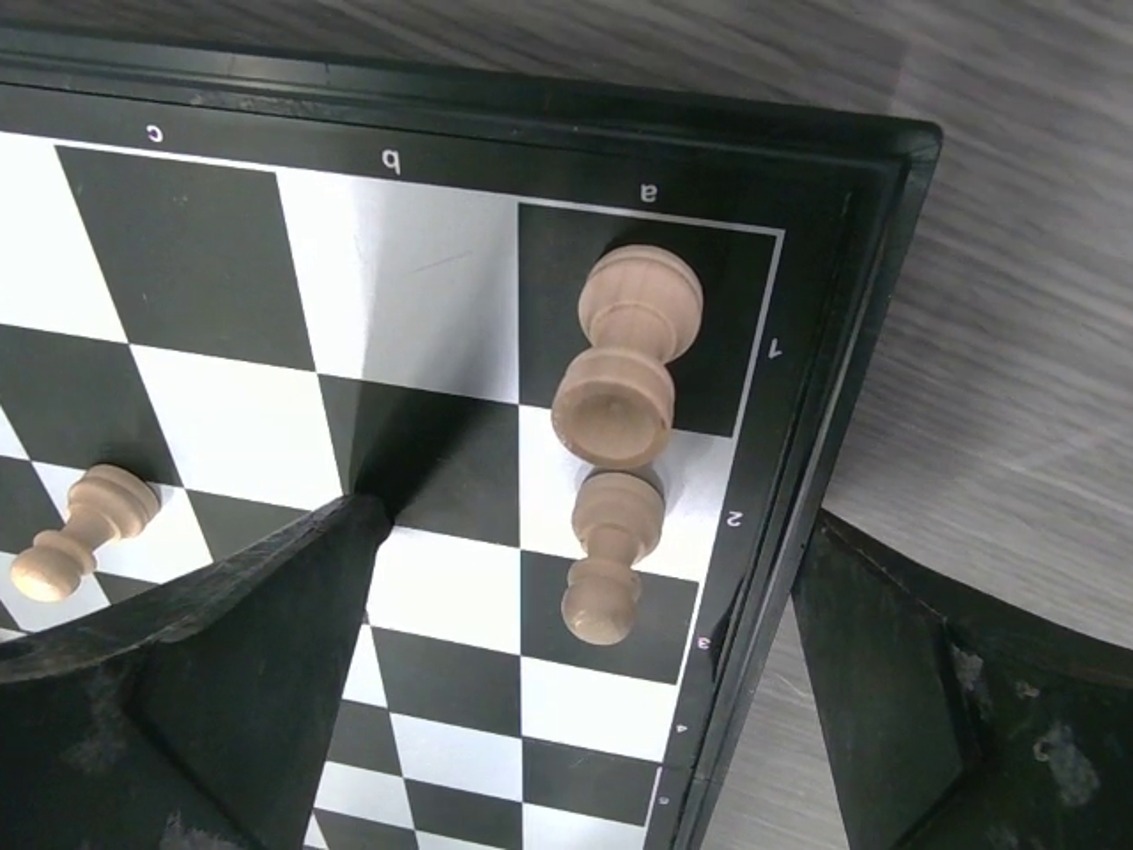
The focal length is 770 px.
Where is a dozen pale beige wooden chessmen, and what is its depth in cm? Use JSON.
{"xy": [639, 293], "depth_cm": 10.3}
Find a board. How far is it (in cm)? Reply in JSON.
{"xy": [192, 291], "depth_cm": 12.6}
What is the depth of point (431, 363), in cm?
12.7
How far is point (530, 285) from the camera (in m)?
0.11
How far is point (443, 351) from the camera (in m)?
0.12
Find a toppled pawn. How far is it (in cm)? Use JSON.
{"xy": [114, 503], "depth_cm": 15.3}
